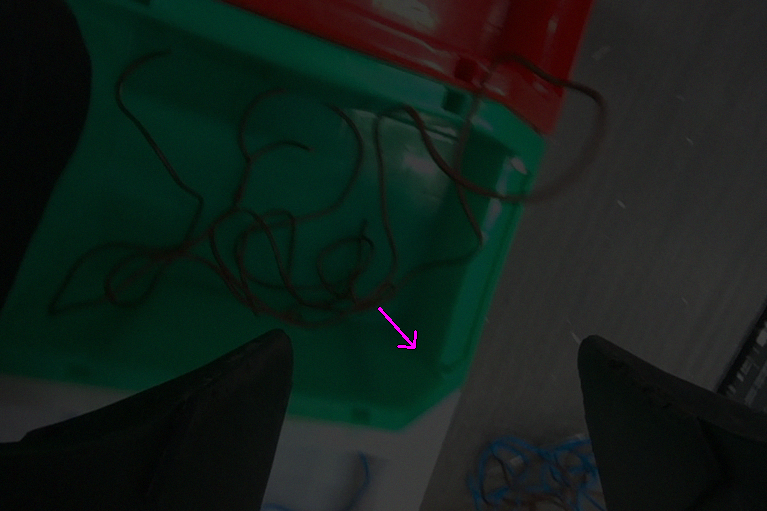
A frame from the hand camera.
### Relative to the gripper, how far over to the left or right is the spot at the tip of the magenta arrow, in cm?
left 1.0cm

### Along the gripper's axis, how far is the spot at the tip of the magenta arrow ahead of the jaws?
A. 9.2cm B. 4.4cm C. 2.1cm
B. 4.4cm

